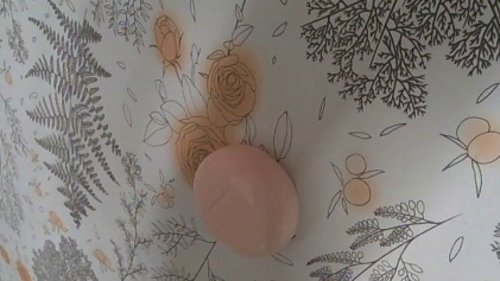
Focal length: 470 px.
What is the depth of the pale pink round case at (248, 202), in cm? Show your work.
Physical size ≈ 4.8 cm
Edges: (219, 150), (277, 252)
Apparent size = sqrt((277 - 219)^2 + (252 - 150)^2) = 117 px
Distance from the camera = focal length * physical size / apparent size = 470 * 4.8 / 117 = 19.3 cm
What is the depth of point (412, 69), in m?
0.142
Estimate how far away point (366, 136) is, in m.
0.161
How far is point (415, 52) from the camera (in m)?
0.139
